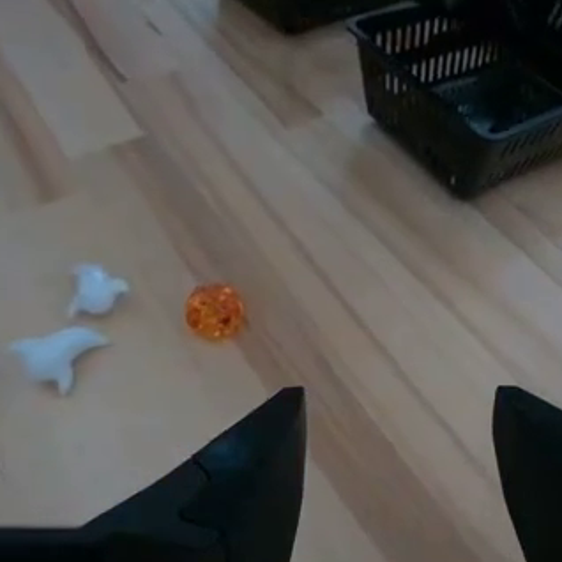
How wide is the orange ball at pixel (216, 311), so I know how far to open the claw? A rough figure will do. Use a full sentence.
Answer:
The orange ball at pixel (216, 311) is approximately 25 millimetres in width.
Looking at this photo, what's the depth of the orange ball at pixel (216, 311)? A rough figure will do. Use a full sentence.
Answer:
The photo places the orange ball at pixel (216, 311) at a depth of 240 millimetres.
